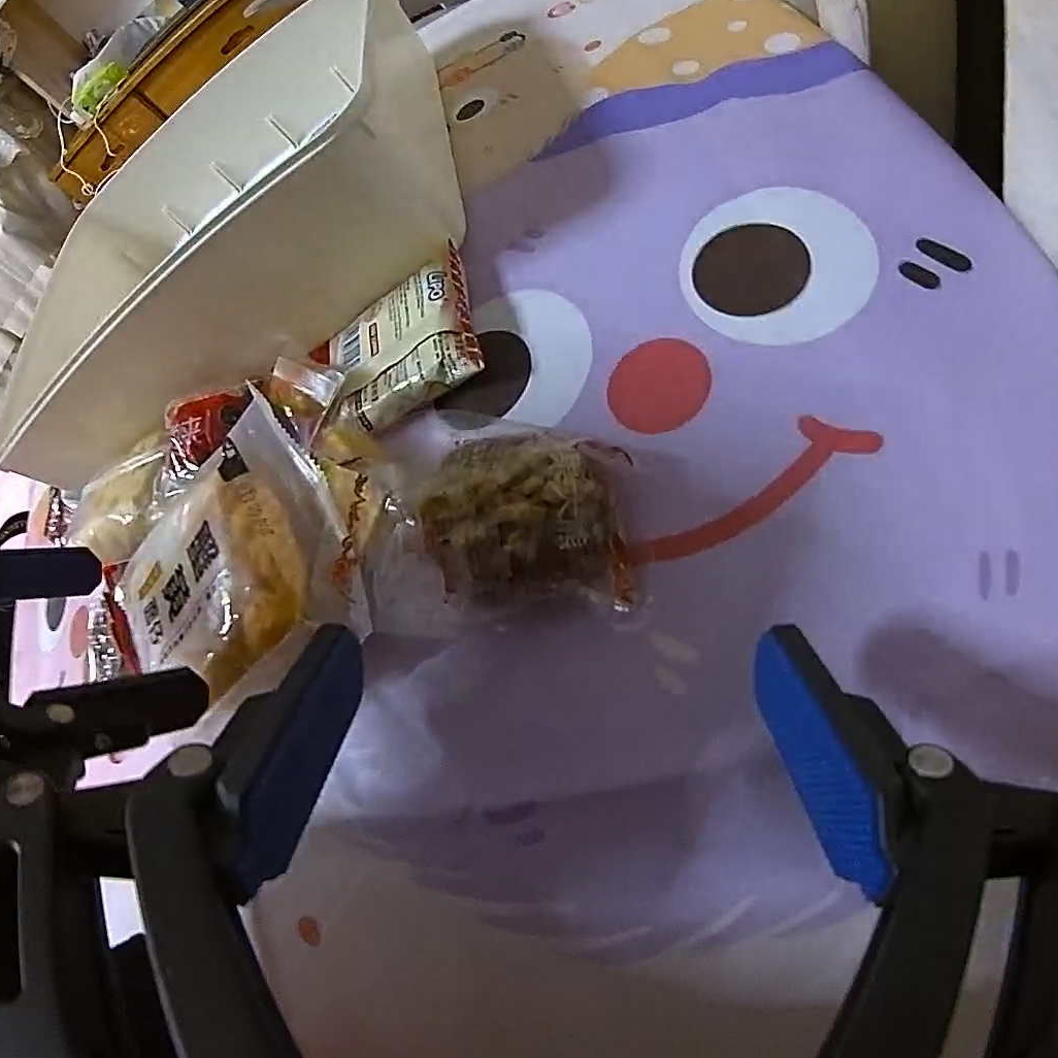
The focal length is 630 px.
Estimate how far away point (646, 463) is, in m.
0.18
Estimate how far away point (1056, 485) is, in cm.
12.7
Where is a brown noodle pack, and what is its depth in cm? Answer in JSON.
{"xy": [519, 528], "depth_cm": 16.2}
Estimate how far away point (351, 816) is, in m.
0.18
